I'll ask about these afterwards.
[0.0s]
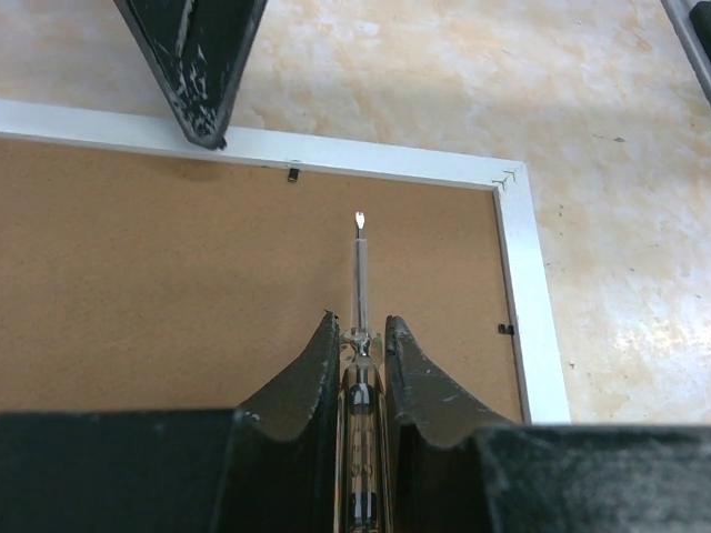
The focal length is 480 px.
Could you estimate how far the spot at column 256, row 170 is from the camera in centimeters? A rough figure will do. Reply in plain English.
The camera sees the spot at column 256, row 170 at a depth of 22 cm.

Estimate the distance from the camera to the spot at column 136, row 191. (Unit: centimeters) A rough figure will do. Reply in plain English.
The scene depth at the spot at column 136, row 191 is 21 cm.

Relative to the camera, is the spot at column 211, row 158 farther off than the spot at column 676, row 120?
no

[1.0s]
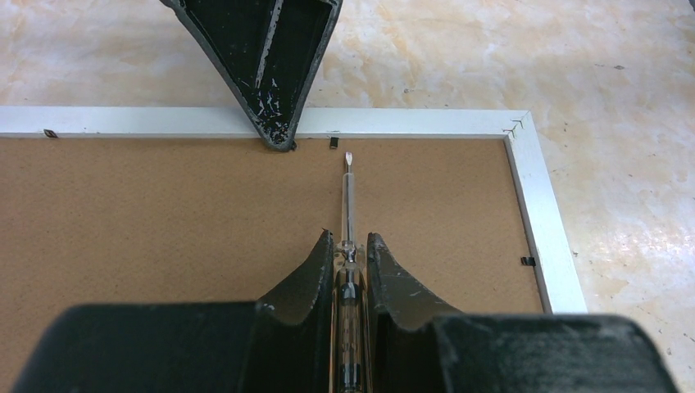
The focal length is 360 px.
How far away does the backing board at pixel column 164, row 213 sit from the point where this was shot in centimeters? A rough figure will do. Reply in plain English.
Along the camera's viewing axis, the backing board at pixel column 164, row 213 is 18 cm out.

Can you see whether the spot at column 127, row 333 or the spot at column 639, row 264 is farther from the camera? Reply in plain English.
Measured from the camera, the farther of the spot at column 127, row 333 and the spot at column 639, row 264 is the spot at column 639, row 264.

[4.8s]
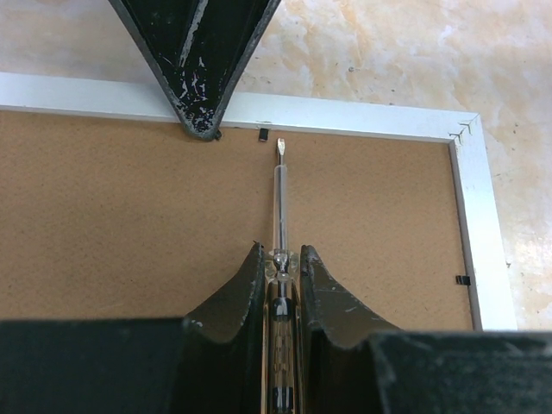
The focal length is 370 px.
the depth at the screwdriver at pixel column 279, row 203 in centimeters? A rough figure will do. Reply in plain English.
The screwdriver at pixel column 279, row 203 is at a depth of 17 cm.

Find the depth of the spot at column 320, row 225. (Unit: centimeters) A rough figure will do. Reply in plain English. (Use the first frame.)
The camera's distance to the spot at column 320, row 225 comes out to 21 cm.

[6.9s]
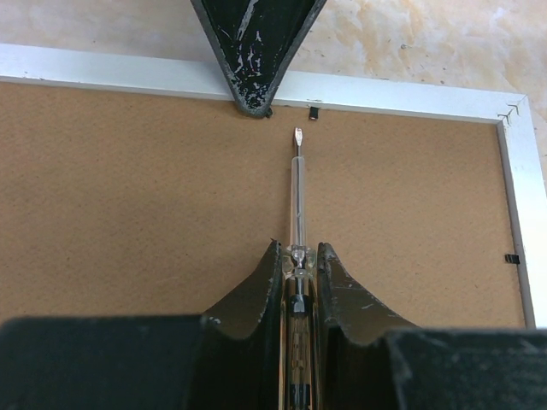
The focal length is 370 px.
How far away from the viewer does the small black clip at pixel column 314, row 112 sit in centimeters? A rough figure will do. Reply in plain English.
In camera coordinates, the small black clip at pixel column 314, row 112 has a depth of 18 cm.

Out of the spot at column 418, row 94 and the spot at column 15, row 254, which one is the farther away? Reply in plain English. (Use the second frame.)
Given the spot at column 418, row 94 and the spot at column 15, row 254, the farther one from the lens is the spot at column 418, row 94.

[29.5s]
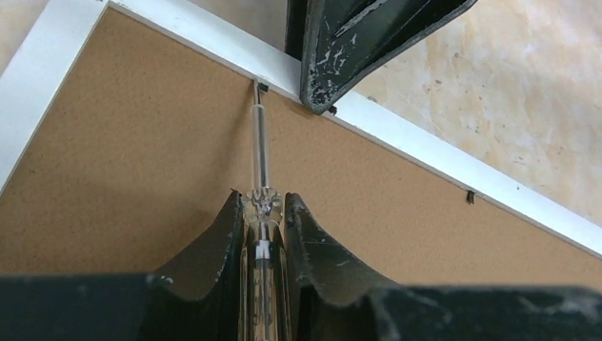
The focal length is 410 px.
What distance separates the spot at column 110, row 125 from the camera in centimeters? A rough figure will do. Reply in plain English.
In camera coordinates, the spot at column 110, row 125 has a depth of 15 cm.

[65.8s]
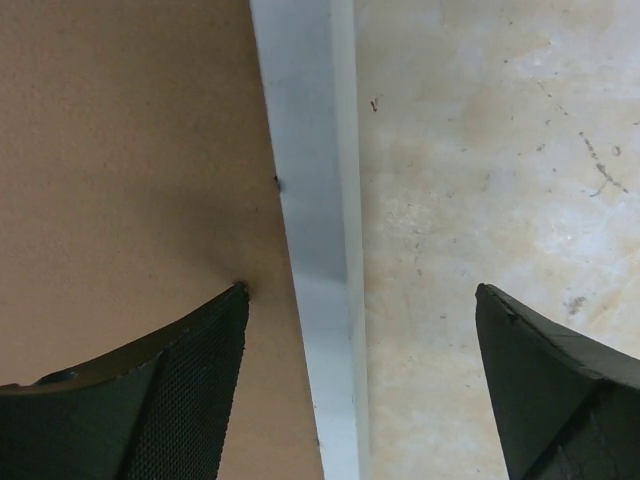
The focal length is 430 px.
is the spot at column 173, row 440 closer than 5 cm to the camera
no

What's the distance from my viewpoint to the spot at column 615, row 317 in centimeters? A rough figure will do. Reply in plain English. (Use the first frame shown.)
The spot at column 615, row 317 appears at a camera distance of 24 cm.

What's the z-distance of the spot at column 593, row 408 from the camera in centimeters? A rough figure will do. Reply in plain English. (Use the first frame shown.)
From where the picture was taken, the spot at column 593, row 408 is about 22 cm away.

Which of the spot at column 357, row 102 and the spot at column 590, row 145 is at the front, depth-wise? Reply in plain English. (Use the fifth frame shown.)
Between the spot at column 357, row 102 and the spot at column 590, row 145, the lens is nearest to the spot at column 357, row 102.

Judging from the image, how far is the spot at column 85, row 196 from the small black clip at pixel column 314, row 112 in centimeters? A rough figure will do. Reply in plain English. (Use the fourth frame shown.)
Straight-line distance, the spot at column 85, row 196 to the small black clip at pixel column 314, row 112: 11 cm.

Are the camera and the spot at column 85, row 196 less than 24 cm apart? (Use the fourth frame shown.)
yes

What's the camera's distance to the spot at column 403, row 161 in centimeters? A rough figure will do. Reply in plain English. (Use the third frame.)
Relative to the camera, the spot at column 403, row 161 sits at a depth of 19 cm.

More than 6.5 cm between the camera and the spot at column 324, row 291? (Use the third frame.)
yes

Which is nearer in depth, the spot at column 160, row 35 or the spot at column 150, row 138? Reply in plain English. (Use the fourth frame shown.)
Of the spot at column 150, row 138 and the spot at column 160, row 35, the one nearer the lens is the spot at column 150, row 138.

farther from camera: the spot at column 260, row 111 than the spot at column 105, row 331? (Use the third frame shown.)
yes

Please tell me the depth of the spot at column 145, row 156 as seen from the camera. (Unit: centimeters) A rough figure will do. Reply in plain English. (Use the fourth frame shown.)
Seen from the camera, the spot at column 145, row 156 lies at a depth of 17 cm.

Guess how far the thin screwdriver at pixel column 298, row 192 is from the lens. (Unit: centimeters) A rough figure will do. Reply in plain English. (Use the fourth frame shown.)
The z-distance from the camera to the thin screwdriver at pixel column 298, row 192 is 17 cm.

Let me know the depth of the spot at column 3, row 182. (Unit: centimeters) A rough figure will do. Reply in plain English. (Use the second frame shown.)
The scene depth at the spot at column 3, row 182 is 18 cm.

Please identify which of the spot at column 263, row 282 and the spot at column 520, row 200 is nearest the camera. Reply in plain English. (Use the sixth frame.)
Comparing how far the spot at column 263, row 282 and the spot at column 520, row 200 are from the camera, the nearer is the spot at column 520, row 200.

